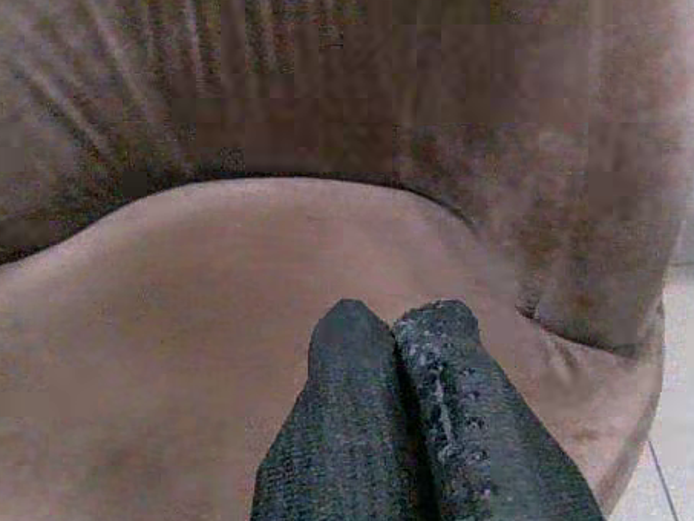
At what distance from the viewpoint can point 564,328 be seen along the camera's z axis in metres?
0.530

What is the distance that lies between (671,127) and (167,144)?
0.603 meters

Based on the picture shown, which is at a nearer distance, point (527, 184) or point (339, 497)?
point (339, 497)

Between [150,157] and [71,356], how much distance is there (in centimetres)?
32.4

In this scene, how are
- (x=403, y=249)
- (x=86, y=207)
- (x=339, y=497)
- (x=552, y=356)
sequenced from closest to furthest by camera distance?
(x=339, y=497) → (x=552, y=356) → (x=403, y=249) → (x=86, y=207)

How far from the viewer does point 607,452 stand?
47.8 centimetres

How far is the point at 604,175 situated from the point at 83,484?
46.4cm

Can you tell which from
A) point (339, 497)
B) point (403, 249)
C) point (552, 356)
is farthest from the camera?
point (403, 249)

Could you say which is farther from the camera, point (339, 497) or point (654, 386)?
point (654, 386)

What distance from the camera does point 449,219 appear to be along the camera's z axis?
68.9 centimetres

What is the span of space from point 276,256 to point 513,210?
258mm

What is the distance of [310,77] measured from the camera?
71.9cm

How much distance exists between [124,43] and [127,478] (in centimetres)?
52.1

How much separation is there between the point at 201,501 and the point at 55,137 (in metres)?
0.506

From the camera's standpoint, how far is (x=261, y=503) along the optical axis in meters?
0.062

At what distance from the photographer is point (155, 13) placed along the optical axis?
29.31 inches

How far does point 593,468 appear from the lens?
46.7 cm

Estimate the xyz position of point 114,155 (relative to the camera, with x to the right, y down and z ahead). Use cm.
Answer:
(-29.9, -13.4, 79.8)

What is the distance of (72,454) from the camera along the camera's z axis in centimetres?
51.0

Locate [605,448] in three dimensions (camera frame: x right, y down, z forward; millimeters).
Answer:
(201, 146, 478)

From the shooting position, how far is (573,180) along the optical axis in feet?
1.469

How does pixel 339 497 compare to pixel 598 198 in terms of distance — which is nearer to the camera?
pixel 339 497

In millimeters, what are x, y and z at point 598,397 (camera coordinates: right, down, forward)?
(204, 112, 501)
